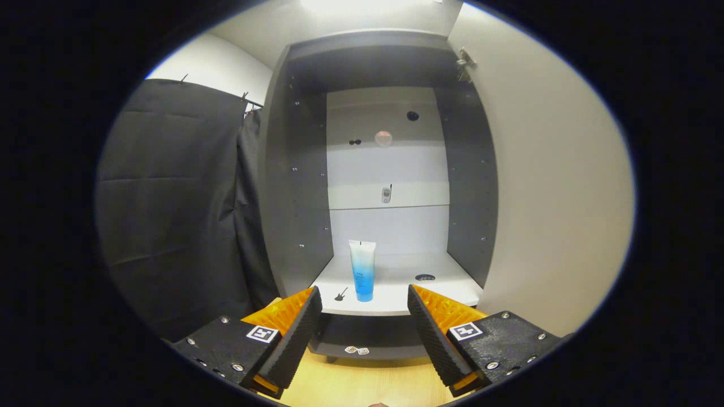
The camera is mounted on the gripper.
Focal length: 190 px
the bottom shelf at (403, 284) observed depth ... 34.5 centimetres.
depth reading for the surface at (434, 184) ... 48.2 centimetres.
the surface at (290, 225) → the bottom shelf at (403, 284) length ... 25.3 centimetres.
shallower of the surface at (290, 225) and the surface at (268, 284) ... The surface at (290, 225).
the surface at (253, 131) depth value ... 87.4 centimetres.
